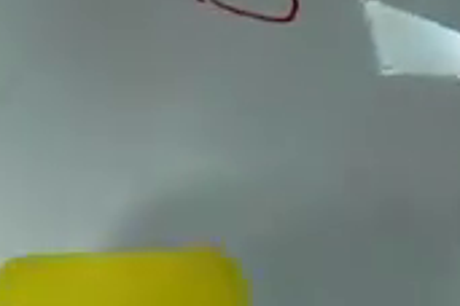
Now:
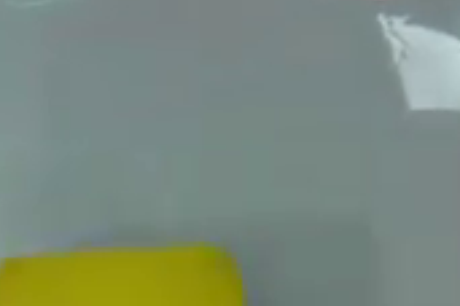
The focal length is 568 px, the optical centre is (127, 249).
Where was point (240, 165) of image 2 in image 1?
[138, 173]
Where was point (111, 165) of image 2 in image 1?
[37, 170]
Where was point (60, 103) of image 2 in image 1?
[0, 118]
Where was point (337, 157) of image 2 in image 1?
[218, 167]
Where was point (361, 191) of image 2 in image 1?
[236, 196]
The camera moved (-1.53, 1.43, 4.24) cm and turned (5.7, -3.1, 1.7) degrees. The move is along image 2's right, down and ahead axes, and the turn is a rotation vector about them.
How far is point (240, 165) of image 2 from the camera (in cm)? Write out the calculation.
Match in image 1: (138, 173)
Lens distortion: small
Corrected for the turn = (138, 173) rotated by (-5.7, 3.1, -1.7) degrees = (167, 229)
Disparity in x = 167 - 240 = -73 px
Pixels from centre = 167 - 127 = 40 px
Depth = (focal length · move right - pixels from centre · move ahead) / disparity = (568 · (-1.53) - 40 · 4.24) / (-73) = (-869.04 - 169.6) / (-73) = -1038.64 / (-73) = 14.2 cm
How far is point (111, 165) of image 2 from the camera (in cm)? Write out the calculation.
Match in image 1: (37, 170)
Lens distortion: small
Corrected for the turn = (37, 170) rotated by (-5.7, 3.1, -1.7) degrees = (67, 230)
Disparity in y = 230 - 165 = 65 px
Pixels from centre = 230 - 249 = -19 px
Depth = (focal length · move down - pixels from centre · move ahead) / disparity = (568 · 1.43 - (-19) · 4.24) / 65 = (812.24 - (-80.56)) / 65 = 892.8 / 65 = 13.7 cm
